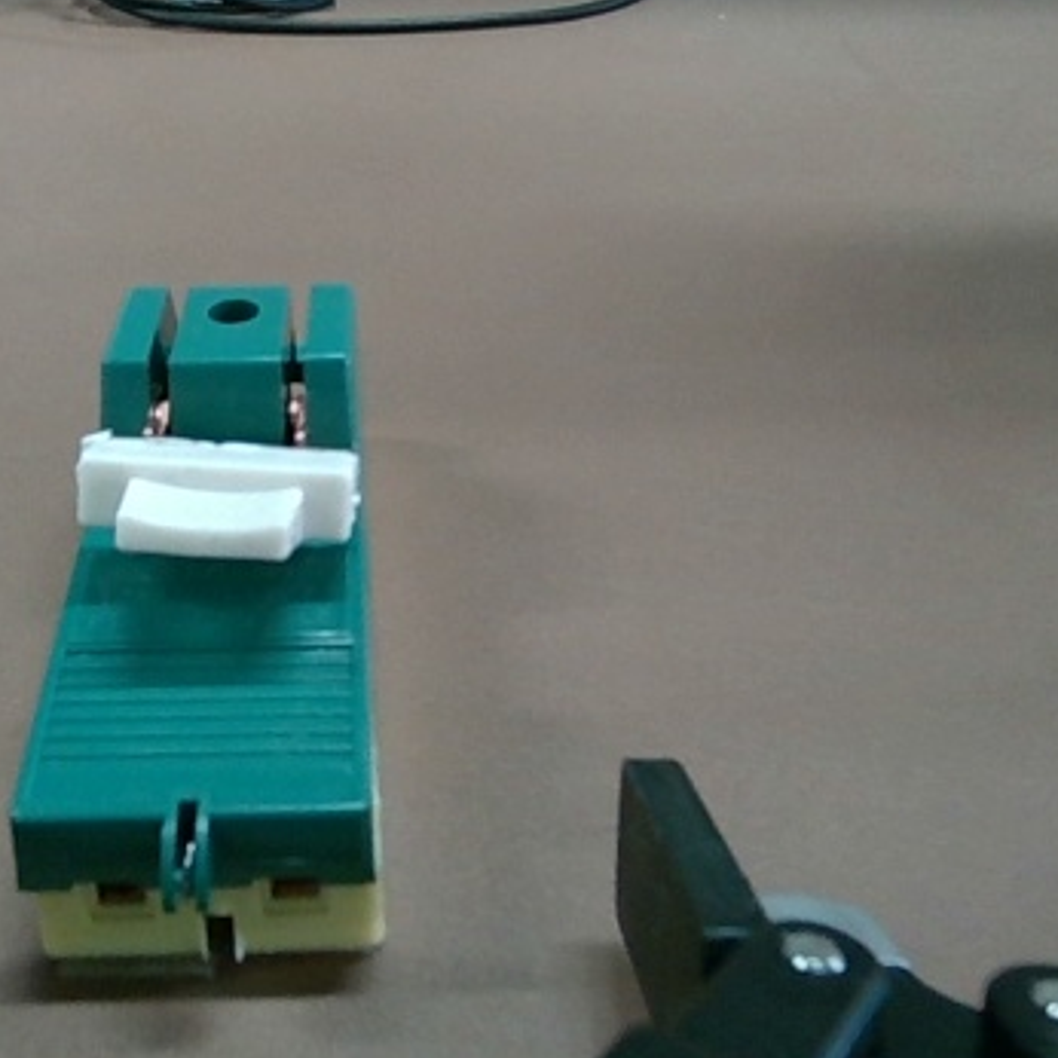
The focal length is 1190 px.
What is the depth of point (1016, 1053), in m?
0.093
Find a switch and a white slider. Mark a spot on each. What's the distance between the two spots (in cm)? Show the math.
Switch: pixel (212, 628), depth ≈ 16.2 cm
White slider: pixel (212, 493), depth ≈ 15.9 cm
Difference across the image ≈ 1.9 cm
Depth difference = 16.2 − 15.9 = 0.3 cm
Straight-line distance = √(difference across the image² + depth difference²) = √(1.9² + 0.3²) = 1.9 cm
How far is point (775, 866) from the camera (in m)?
0.163
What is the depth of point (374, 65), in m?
0.482
